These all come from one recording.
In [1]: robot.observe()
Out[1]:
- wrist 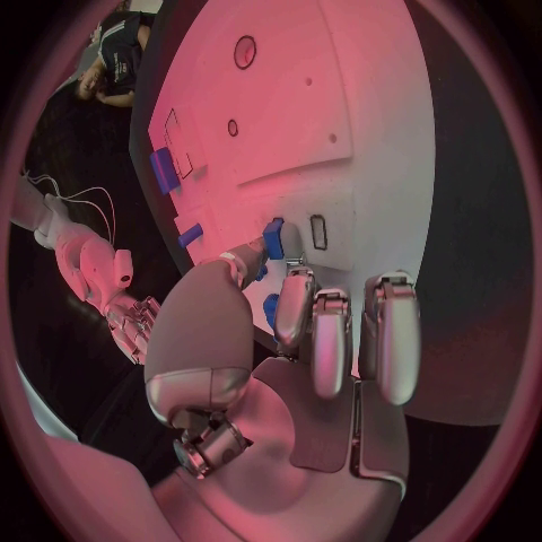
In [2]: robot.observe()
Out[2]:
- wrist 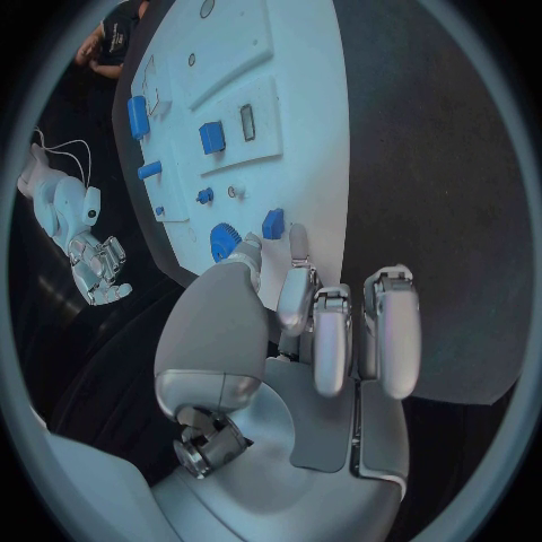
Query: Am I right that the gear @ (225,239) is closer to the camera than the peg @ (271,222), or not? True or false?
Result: False.
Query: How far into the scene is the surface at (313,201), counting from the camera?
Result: 12.7 cm.
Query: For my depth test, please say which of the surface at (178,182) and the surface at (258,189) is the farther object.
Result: The surface at (178,182).
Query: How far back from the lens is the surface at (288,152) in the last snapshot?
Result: 11.1 cm.
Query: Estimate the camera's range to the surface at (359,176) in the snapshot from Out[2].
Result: 9.9 cm.
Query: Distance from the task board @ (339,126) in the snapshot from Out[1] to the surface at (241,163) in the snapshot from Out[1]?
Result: 8.9 cm.
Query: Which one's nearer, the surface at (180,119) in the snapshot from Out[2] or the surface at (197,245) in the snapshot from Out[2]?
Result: The surface at (180,119) in the snapshot from Out[2].
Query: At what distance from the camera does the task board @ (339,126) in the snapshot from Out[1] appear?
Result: 7.1 cm.
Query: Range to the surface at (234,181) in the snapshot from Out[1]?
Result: 14.1 cm.
